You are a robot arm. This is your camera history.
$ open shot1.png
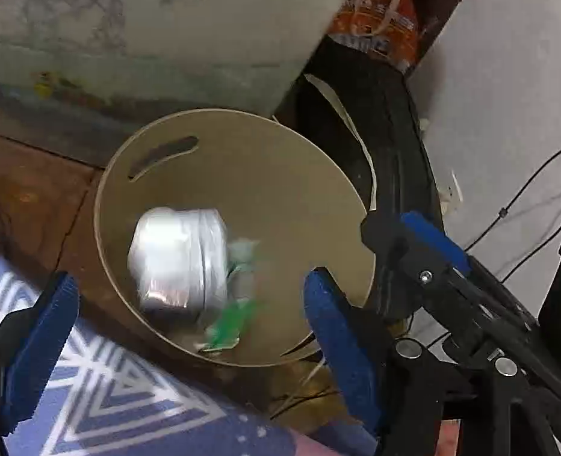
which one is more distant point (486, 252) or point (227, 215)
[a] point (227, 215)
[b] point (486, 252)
[b] point (486, 252)
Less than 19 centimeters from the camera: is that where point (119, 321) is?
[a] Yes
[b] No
[b] No
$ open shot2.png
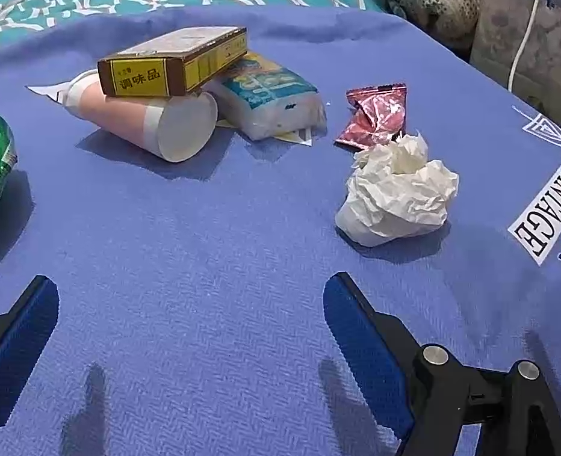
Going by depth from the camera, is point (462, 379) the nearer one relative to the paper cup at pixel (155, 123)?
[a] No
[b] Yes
[b] Yes
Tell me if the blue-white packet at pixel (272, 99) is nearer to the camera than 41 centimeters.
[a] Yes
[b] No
[a] Yes
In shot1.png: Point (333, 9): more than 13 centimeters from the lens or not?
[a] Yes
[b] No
[a] Yes
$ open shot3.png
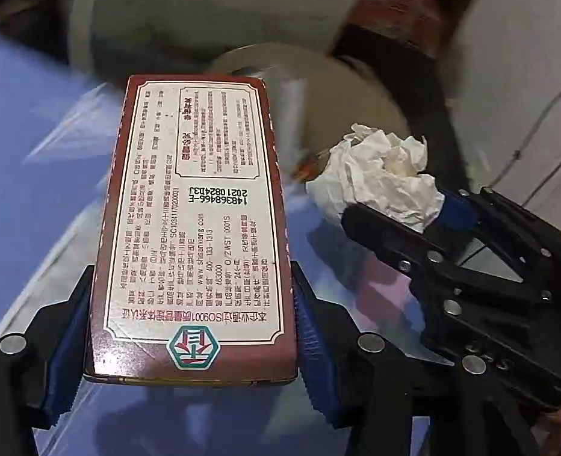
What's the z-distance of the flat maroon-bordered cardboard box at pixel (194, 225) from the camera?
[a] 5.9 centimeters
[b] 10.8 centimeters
[b] 10.8 centimeters
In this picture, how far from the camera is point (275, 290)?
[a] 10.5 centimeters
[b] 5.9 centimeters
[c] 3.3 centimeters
[a] 10.5 centimeters
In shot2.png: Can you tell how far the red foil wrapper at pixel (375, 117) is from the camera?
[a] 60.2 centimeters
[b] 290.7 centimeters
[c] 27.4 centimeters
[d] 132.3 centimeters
[c] 27.4 centimeters
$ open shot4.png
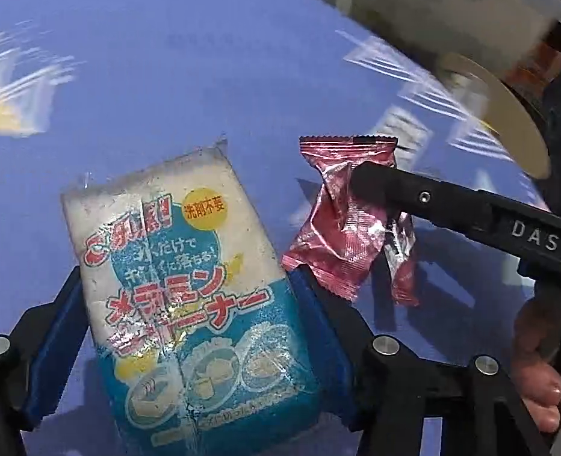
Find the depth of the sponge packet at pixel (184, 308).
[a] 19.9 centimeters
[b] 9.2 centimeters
[b] 9.2 centimeters
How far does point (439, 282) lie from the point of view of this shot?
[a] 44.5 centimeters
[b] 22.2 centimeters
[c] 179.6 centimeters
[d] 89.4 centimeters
[b] 22.2 centimeters
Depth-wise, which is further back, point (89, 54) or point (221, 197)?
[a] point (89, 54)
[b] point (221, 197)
[a] point (89, 54)
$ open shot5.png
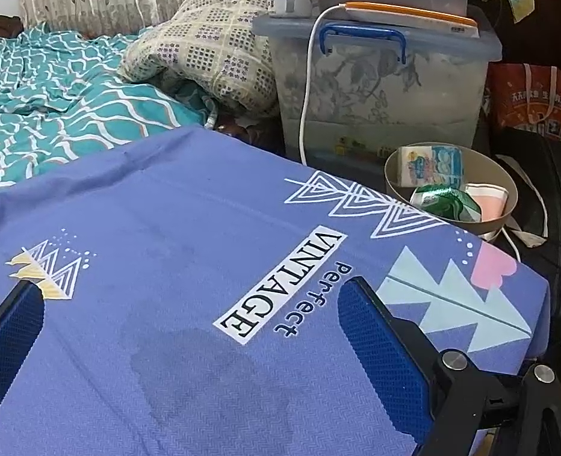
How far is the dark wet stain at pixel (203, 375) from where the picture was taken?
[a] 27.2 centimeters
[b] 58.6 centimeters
[a] 27.2 centimeters
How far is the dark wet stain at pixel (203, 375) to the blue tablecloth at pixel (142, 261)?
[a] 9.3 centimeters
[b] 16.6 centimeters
[b] 16.6 centimeters
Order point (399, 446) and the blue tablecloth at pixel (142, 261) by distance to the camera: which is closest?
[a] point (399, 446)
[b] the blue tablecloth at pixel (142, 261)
[a] point (399, 446)
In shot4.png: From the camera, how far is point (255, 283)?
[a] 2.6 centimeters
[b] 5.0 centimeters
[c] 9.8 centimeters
[c] 9.8 centimeters
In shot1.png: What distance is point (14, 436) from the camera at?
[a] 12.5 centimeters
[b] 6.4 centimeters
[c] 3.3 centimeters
[a] 12.5 centimeters
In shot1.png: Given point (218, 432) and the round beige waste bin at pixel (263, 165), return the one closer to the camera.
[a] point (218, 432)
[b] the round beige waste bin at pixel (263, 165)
[a] point (218, 432)
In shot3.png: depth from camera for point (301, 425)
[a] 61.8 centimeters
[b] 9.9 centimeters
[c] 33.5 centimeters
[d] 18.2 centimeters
[d] 18.2 centimeters
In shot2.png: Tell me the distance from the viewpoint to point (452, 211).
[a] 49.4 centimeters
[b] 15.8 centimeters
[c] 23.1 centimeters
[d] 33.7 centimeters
[c] 23.1 centimeters
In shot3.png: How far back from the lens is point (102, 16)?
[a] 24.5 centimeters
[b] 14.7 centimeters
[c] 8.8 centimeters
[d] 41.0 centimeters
[d] 41.0 centimeters
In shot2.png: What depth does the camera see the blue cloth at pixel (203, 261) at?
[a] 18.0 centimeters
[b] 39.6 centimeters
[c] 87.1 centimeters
[a] 18.0 centimeters
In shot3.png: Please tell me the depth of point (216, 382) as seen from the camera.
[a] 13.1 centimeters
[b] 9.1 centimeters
[b] 9.1 centimeters
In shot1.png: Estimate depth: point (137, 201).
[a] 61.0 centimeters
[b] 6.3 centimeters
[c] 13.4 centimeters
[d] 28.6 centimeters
[d] 28.6 centimeters
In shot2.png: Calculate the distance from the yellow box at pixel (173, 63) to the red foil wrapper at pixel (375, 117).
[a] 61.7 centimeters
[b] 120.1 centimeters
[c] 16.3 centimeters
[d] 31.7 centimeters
[c] 16.3 centimeters
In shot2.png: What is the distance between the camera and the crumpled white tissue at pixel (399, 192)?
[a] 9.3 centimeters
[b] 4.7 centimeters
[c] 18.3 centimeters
[c] 18.3 centimeters
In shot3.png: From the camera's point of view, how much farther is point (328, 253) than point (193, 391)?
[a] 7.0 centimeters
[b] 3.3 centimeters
[a] 7.0 centimeters
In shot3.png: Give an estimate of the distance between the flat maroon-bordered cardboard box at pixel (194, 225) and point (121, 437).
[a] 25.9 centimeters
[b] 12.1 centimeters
[b] 12.1 centimeters
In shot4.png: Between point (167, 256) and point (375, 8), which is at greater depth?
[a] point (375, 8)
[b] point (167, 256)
[a] point (375, 8)
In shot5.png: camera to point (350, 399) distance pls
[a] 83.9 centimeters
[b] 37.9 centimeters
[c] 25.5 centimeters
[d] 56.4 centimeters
[c] 25.5 centimeters
